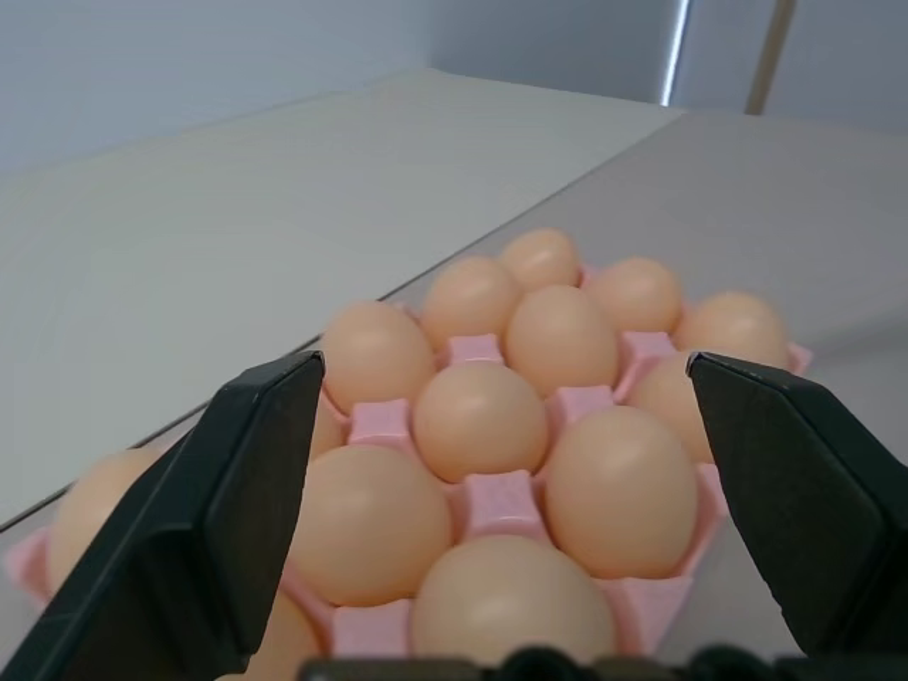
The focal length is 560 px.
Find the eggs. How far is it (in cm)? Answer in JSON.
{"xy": [480, 422], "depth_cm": 15.4}
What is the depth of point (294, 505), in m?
0.09
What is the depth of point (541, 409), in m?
0.17
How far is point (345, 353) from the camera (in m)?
0.18
